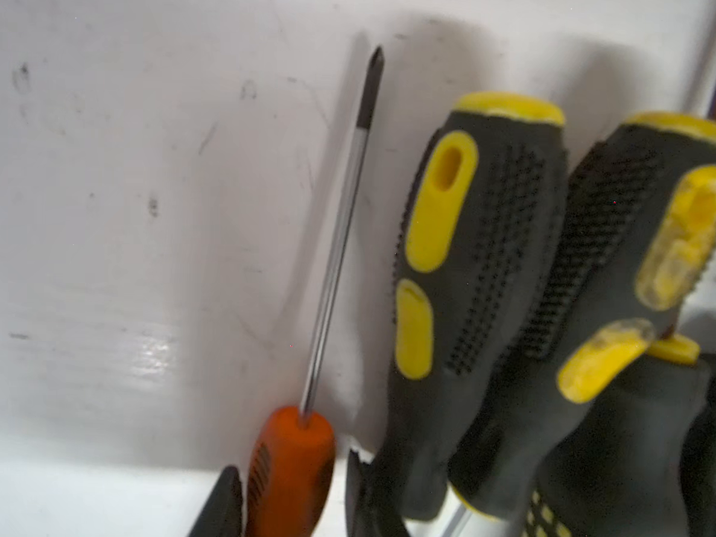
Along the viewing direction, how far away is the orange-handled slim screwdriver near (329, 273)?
9.1 cm.

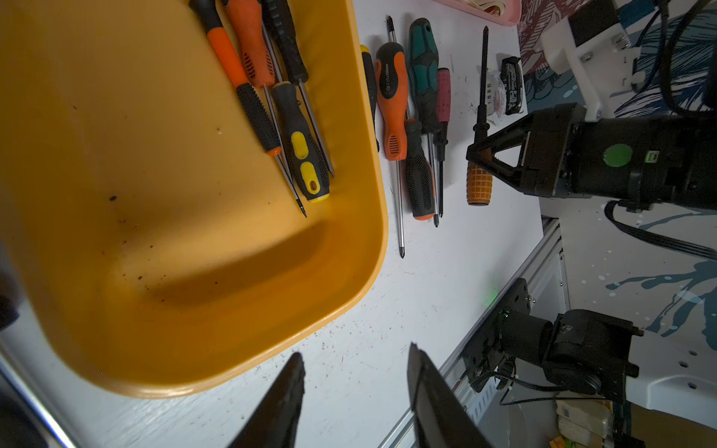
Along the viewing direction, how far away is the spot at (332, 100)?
17.8 cm.

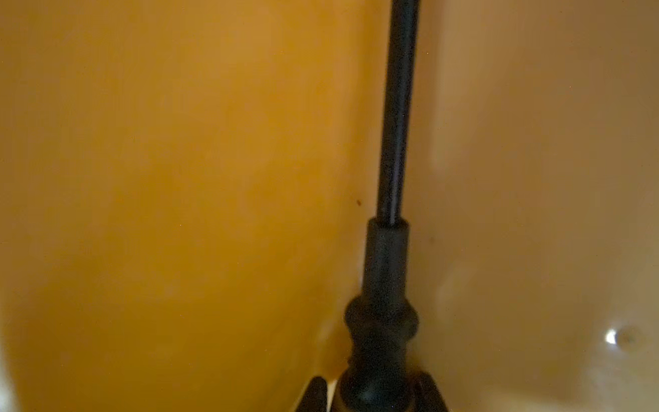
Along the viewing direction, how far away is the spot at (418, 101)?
7.3 cm.

